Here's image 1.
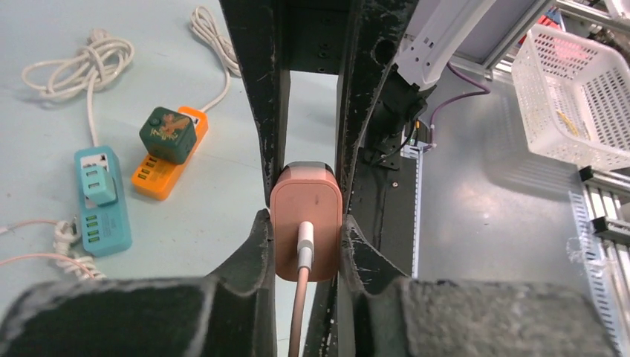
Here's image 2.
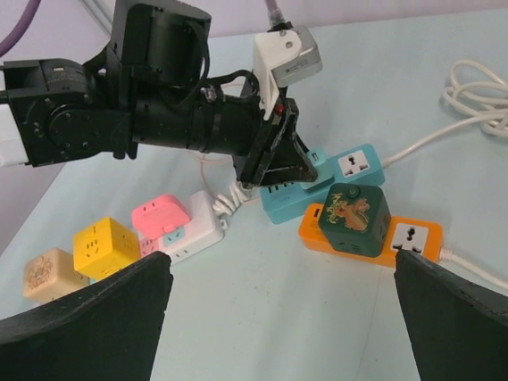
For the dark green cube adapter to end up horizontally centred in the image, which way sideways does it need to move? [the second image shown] Left.
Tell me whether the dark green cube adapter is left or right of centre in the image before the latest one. Left.
